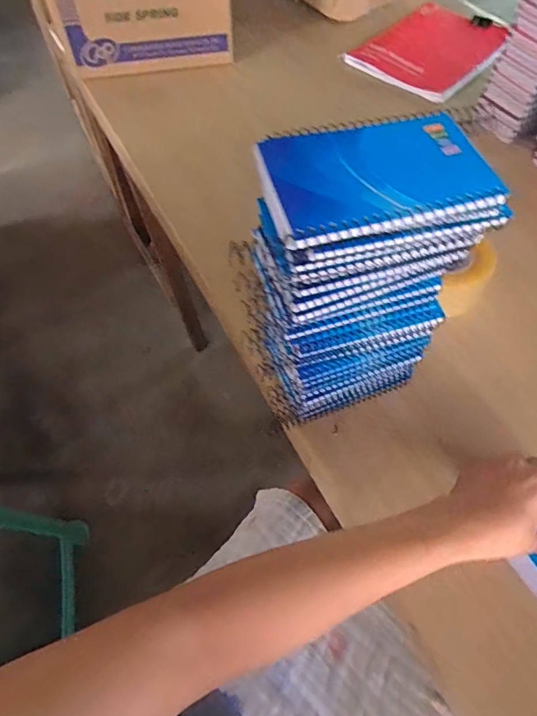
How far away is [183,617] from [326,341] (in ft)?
0.720

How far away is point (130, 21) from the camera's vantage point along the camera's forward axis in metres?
0.857

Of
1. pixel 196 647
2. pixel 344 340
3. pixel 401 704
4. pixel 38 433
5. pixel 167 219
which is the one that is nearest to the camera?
pixel 196 647

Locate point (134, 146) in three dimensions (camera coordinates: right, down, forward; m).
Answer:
(-0.329, -0.520, 1.112)

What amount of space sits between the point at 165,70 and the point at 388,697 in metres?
1.119

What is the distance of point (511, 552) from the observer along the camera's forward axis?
0.340 meters

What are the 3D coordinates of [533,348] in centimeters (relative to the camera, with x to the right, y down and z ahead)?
(32.6, -1.2, 55.7)

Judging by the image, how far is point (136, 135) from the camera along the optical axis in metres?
1.081

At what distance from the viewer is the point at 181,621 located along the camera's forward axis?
28.6 cm

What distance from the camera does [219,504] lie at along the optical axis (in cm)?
147.6

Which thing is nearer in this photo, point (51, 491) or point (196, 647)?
point (196, 647)

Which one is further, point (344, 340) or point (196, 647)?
point (344, 340)

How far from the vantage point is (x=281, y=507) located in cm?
64.4

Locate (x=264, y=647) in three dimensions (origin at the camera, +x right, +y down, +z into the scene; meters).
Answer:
(-0.003, 0.190, 0.297)

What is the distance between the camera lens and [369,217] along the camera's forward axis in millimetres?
249

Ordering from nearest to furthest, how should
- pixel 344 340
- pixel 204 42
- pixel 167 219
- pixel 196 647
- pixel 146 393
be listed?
pixel 196 647 < pixel 344 340 < pixel 204 42 < pixel 167 219 < pixel 146 393

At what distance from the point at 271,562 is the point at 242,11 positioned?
1.172 m

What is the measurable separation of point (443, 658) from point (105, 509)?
4.144 feet

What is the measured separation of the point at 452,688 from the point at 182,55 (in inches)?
42.87

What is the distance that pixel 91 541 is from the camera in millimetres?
1407

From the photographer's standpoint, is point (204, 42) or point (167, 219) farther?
point (167, 219)

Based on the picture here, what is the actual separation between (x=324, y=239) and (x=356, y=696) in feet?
1.685

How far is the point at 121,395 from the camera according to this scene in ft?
5.293
